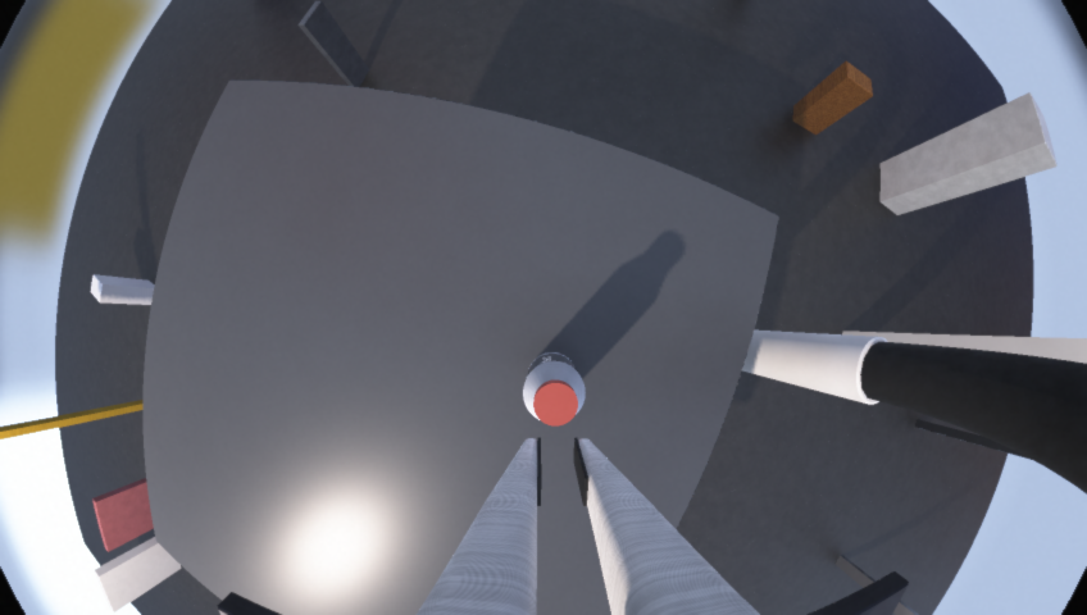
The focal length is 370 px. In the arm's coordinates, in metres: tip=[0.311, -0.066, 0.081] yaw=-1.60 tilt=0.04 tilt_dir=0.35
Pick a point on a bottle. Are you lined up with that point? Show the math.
Bottle: pixel (555, 393)
Spot straight below the gripper: (553, 408)
Offset right in the image ≈ 0.002 m
Offset up in the image ≈ 0.010 m
Image right, in the arm's axes = (cos(yaw), sin(yaw)) = (cos(-1.60), sin(-1.60)) = (-0.029, -1.000)
Image up, in the arm's axes = (-sin(yaw), cos(yaw)) = (1.000, -0.029)
Move = offset right × image right + offset up × image up = 0.002 × (-0.029, -1.000) + 0.010 × (1.000, -0.029) = (0.010, -0.002) m
Goal = tip + move = (0.311, -0.066) + (0.010, -0.002) = (0.321, -0.068) m
Length of the move = √(0.010² + (-0.002)²) = 0.010 m
Lined up (within 0.02 m)? 0.010 < 0.02, so yes
